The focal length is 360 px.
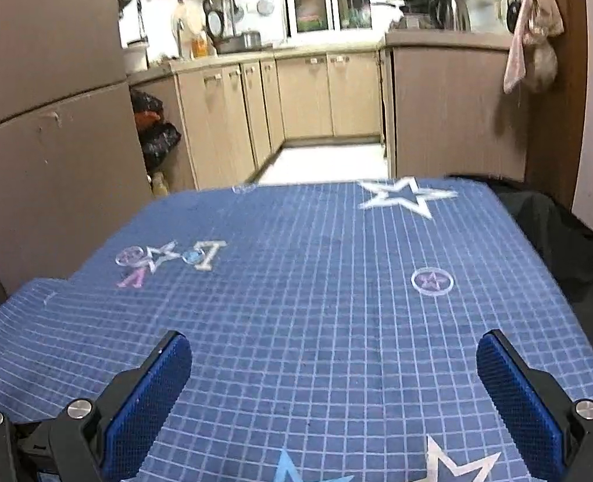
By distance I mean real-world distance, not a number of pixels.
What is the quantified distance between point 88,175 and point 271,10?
2571 mm

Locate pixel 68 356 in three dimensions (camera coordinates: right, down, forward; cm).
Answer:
(-23.2, 11.5, 29.3)

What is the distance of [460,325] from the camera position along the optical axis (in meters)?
0.269

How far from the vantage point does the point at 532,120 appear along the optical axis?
99.5 centimetres

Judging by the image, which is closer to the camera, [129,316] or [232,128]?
[129,316]

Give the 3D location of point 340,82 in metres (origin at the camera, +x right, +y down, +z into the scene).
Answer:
(0.305, -1.172, 2.450)

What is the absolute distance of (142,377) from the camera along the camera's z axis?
88 mm

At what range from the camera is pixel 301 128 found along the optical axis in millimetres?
2701

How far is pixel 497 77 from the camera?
3.212 ft

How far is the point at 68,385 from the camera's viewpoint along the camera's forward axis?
259 mm

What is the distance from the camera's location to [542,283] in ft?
0.949

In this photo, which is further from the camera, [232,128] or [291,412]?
[232,128]

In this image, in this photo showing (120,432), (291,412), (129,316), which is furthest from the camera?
(129,316)

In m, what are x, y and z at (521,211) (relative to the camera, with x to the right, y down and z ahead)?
(0.568, -0.072, 0.777)

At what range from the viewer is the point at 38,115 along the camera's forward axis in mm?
593

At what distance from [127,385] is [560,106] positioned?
3.880 ft

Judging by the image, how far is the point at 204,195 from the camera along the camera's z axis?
2.003ft

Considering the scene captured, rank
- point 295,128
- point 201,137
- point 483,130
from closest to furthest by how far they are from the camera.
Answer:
1. point 483,130
2. point 201,137
3. point 295,128

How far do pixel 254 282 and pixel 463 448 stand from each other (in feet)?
0.825

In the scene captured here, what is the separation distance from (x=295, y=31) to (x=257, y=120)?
1.254 metres

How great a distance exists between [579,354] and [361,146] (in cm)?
253.6

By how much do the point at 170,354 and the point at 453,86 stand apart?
1225 mm
